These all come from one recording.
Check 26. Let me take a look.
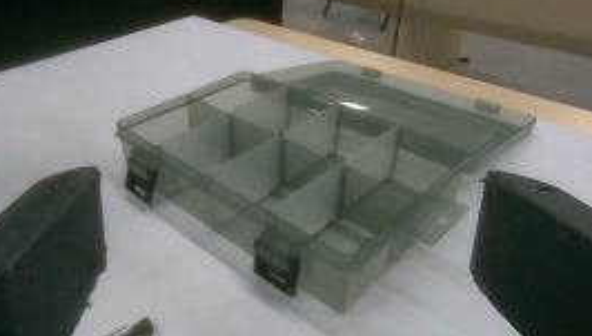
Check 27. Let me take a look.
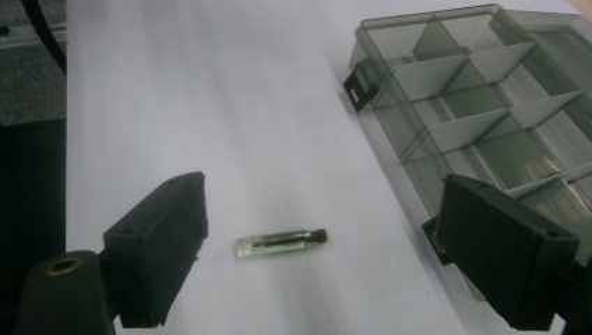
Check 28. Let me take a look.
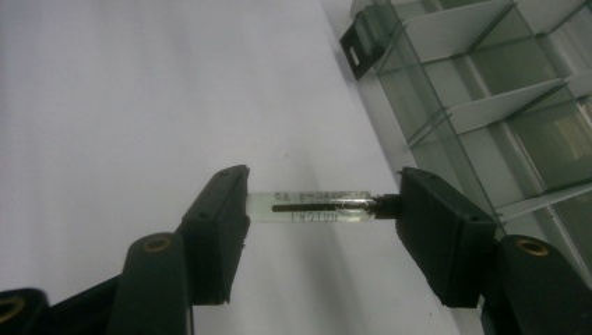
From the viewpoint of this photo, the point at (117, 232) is 14.3 centimeters away.
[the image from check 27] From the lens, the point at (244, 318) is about 15.7 centimeters away.
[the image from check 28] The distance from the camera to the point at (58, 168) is 15.0 centimeters.
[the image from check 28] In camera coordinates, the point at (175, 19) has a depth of 18.2 centimeters.
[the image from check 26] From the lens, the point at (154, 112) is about 34.4 centimeters away.
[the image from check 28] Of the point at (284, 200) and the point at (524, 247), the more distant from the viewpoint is the point at (284, 200).
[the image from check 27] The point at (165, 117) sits 20.9 centimeters from the camera.
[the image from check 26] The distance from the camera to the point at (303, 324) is 24.2 centimeters.
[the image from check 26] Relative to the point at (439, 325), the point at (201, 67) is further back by 26.8 centimeters.
